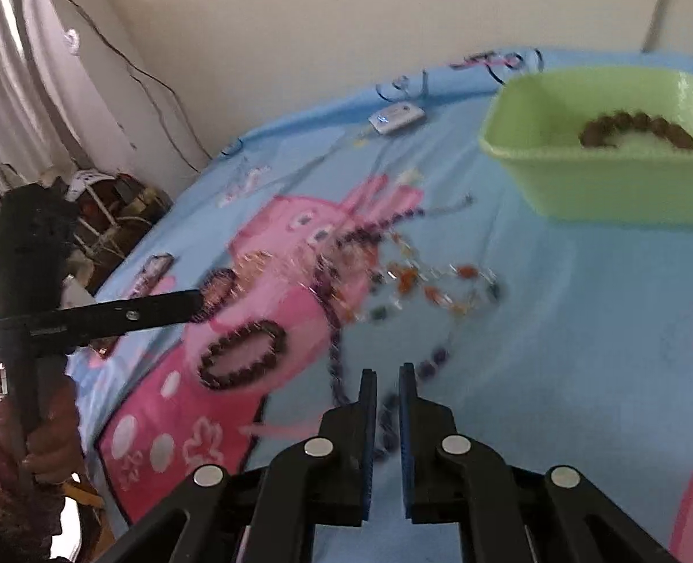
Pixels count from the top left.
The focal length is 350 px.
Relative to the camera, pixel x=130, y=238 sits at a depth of 76.0 cm.
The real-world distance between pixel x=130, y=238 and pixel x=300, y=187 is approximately 61.3 cm.
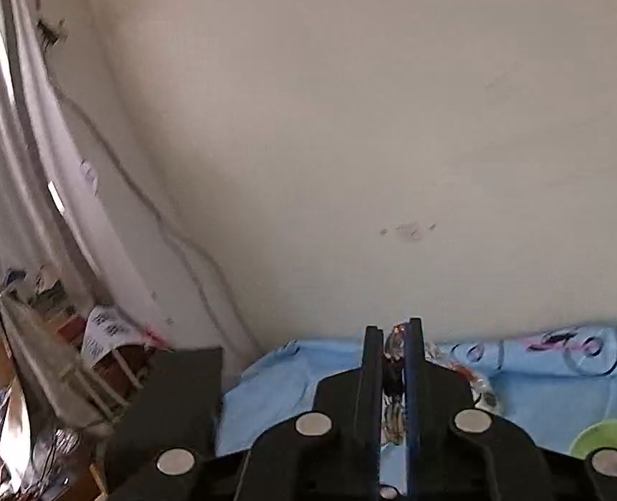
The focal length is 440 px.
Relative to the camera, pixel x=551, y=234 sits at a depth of 41.2 cm.
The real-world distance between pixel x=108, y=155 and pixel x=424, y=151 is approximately 68.8 cm.
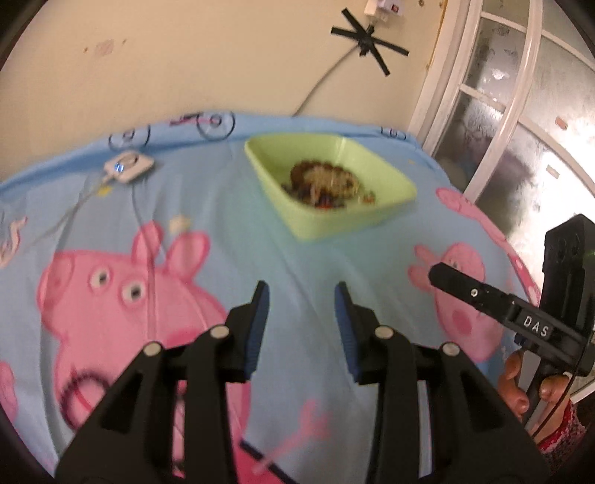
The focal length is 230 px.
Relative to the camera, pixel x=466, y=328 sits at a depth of 18.3 cm.
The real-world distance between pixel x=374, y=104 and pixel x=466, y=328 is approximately 51.6 cm.
